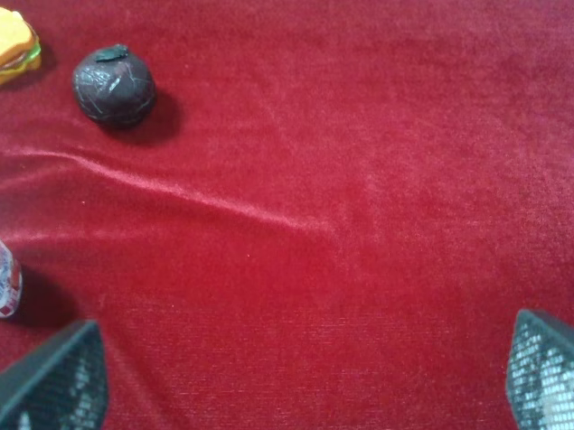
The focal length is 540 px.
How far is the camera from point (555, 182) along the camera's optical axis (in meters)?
0.424

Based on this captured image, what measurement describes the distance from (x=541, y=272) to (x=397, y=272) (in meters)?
0.101

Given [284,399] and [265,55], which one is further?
[265,55]

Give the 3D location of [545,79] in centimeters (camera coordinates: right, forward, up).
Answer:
(22.1, 47.3, 11.6)

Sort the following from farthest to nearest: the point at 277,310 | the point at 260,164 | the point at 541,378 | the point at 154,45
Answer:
the point at 154,45 → the point at 260,164 → the point at 277,310 → the point at 541,378

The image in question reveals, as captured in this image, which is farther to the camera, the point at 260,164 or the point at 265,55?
the point at 265,55

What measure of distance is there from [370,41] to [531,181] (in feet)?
0.599

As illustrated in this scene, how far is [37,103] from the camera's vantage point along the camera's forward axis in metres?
0.436

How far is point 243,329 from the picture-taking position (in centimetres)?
35.9

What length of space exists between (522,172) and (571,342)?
0.354 meters

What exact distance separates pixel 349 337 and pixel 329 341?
1.4cm

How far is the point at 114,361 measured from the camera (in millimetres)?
346

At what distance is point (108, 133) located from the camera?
42.6 cm

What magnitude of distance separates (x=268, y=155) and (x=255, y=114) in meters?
0.042

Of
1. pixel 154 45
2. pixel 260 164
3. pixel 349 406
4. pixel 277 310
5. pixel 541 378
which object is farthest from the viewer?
pixel 154 45

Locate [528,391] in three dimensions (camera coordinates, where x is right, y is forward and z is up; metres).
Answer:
(0.048, 0.111, -0.035)

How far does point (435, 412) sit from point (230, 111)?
10.58 inches

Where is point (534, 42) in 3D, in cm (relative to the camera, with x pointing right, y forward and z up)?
(22.1, 49.3, 15.4)

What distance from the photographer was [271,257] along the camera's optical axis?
384mm

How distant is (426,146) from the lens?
0.435 metres

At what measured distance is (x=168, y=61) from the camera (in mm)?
464

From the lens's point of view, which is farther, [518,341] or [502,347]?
[502,347]

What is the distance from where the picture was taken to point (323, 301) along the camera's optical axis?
0.371m
